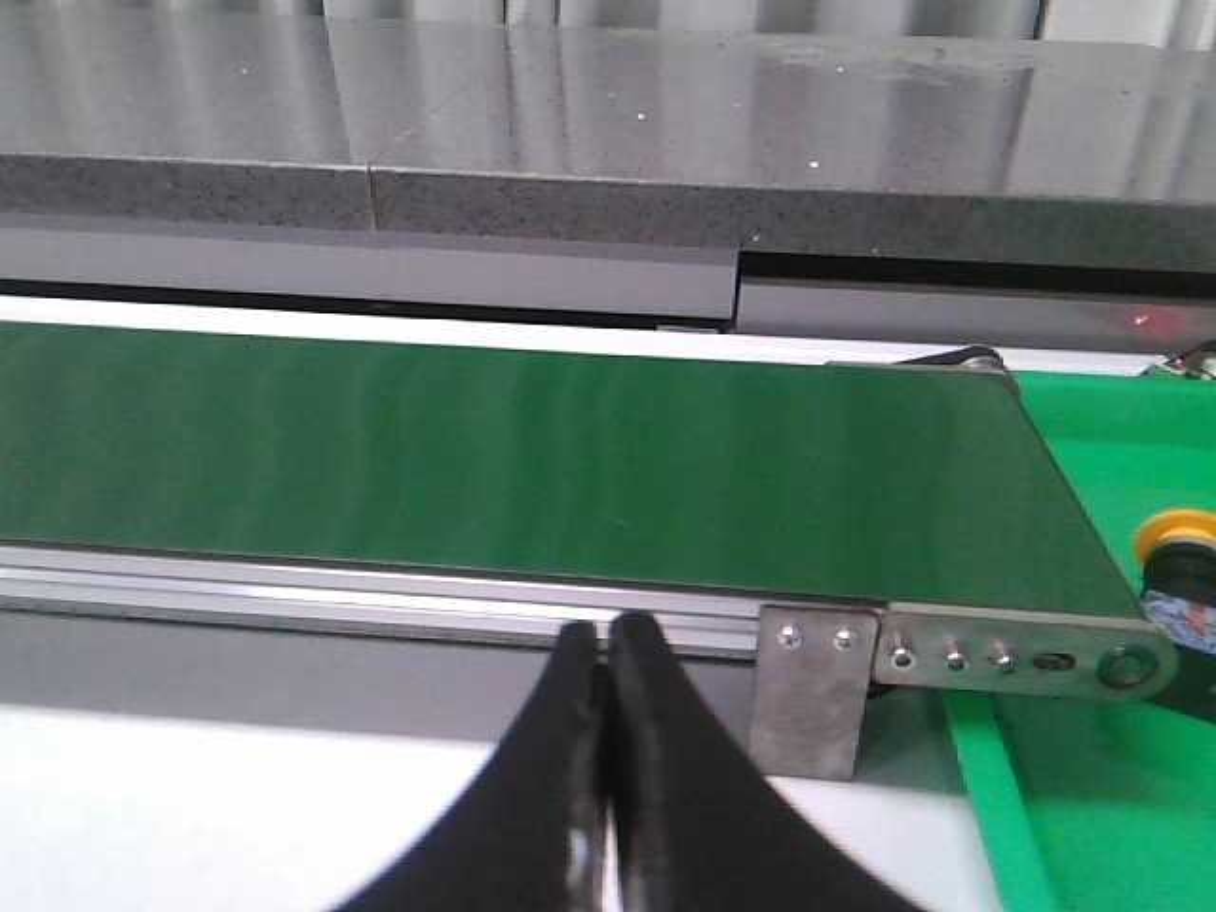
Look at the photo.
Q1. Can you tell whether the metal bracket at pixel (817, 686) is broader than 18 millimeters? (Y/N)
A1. Y

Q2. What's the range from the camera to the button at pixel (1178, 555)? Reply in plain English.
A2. Approximately 355 millimeters.

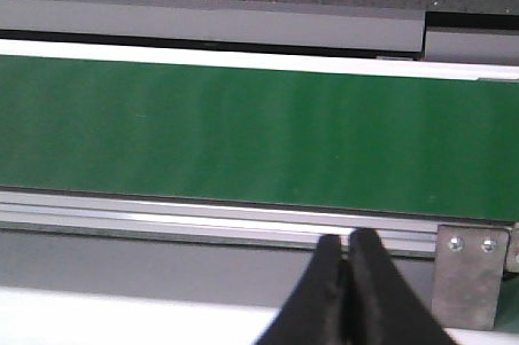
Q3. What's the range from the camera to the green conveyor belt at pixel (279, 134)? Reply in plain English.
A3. Approximately 338 millimeters.

